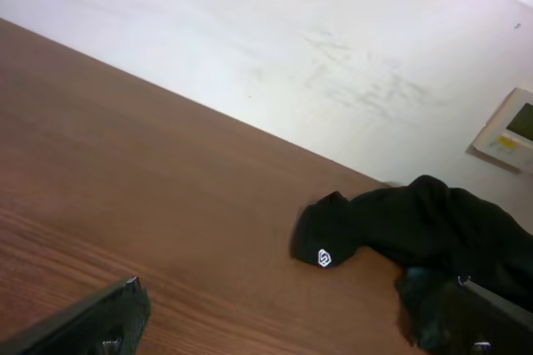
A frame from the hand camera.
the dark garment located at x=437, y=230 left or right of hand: Right
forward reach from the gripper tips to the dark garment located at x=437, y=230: 0.293 m
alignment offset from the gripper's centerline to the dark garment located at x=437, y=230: Right: 0.194 m, down: 0.174 m
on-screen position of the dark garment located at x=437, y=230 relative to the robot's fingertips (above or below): Above
